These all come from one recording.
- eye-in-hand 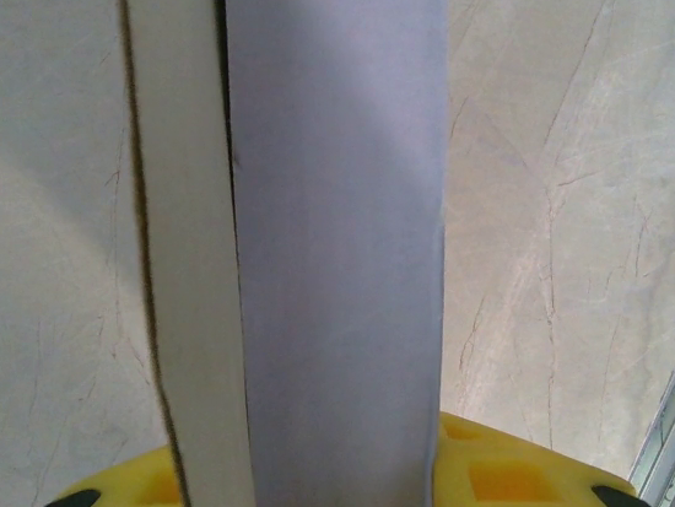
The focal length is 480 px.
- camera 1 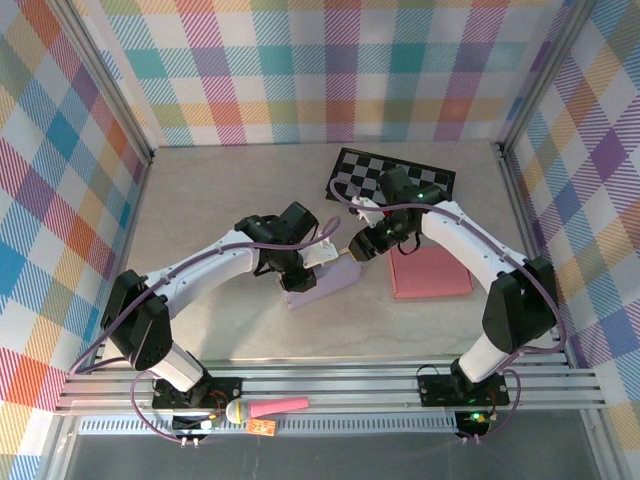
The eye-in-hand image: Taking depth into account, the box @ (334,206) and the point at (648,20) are 21 centimeters apart.
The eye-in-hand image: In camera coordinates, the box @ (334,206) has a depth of 6 centimeters.
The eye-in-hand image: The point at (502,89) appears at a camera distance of 19 centimeters.
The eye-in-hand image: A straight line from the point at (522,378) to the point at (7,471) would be 23 centimeters long.
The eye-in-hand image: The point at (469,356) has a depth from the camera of 21 centimeters.
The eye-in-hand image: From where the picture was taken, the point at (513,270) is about 20 centimeters away.
